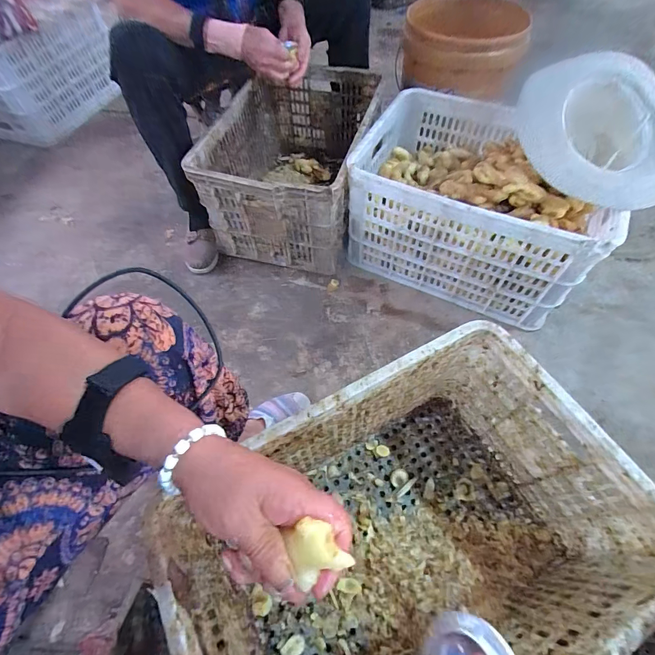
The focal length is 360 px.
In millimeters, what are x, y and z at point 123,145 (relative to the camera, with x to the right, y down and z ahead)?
(-714, -638, 1272)

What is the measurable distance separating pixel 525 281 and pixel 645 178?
0.26 m

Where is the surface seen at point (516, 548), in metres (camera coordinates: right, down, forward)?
(0.311, 0.364, 0.597)

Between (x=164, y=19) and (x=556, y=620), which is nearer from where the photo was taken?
(x=556, y=620)

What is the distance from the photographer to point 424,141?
3.186ft

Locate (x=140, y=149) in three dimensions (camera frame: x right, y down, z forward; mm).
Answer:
(-637, -608, 1237)

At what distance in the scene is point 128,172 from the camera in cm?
117.3

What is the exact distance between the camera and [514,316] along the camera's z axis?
0.84m

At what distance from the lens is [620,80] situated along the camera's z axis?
0.68 meters

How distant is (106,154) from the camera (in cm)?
122.7

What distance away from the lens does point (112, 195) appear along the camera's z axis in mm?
1111

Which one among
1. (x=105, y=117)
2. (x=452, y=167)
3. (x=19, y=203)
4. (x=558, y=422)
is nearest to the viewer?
(x=558, y=422)

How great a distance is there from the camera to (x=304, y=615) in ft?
1.87

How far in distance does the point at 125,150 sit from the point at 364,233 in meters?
0.96

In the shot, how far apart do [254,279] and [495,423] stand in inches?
25.39

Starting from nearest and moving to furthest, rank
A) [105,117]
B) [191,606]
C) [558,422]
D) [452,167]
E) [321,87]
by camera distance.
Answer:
1. [191,606]
2. [558,422]
3. [452,167]
4. [321,87]
5. [105,117]

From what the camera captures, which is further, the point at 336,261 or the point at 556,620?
the point at 336,261

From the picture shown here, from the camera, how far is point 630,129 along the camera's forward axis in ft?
2.31

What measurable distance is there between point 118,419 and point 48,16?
1.54 metres

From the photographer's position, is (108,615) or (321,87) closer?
(108,615)

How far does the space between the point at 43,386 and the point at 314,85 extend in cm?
108.0

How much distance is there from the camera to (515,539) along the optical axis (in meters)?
0.61

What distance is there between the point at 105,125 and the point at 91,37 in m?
0.28
